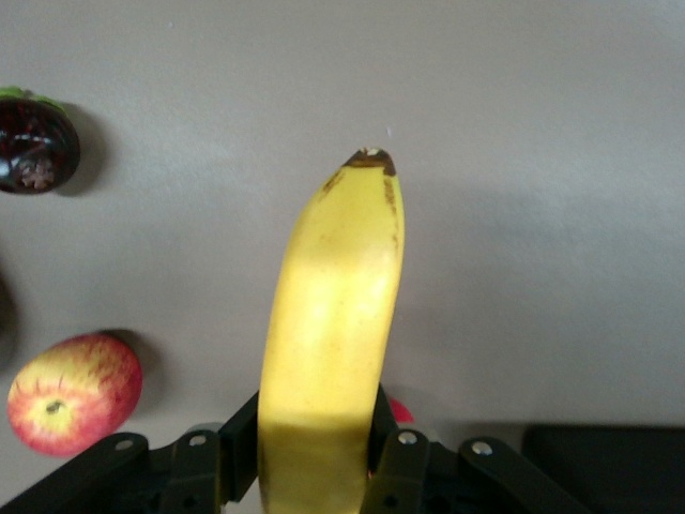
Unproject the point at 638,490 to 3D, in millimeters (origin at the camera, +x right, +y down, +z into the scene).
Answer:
(183, 143, 258)

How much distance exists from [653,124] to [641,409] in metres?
0.217

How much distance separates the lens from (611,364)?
1.045 ft

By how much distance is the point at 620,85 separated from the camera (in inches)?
11.13

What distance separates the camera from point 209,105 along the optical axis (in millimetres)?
282

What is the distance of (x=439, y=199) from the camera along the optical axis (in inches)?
11.64

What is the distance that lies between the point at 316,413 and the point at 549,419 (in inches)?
10.98

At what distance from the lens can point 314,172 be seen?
11.43 inches

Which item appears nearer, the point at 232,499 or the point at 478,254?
the point at 232,499

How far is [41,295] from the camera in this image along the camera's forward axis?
30.7 cm

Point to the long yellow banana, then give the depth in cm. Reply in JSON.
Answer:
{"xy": [325, 353], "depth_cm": 12.0}

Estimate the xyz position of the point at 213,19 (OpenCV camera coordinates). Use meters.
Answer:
(-0.088, -0.161, 0.273)

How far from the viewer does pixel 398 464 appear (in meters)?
0.100

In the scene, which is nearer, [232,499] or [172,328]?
[232,499]

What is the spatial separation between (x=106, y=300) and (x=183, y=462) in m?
0.252

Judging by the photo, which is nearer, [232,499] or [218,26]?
[232,499]

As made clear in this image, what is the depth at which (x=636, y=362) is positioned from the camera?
0.318 m

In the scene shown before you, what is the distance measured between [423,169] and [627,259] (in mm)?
167
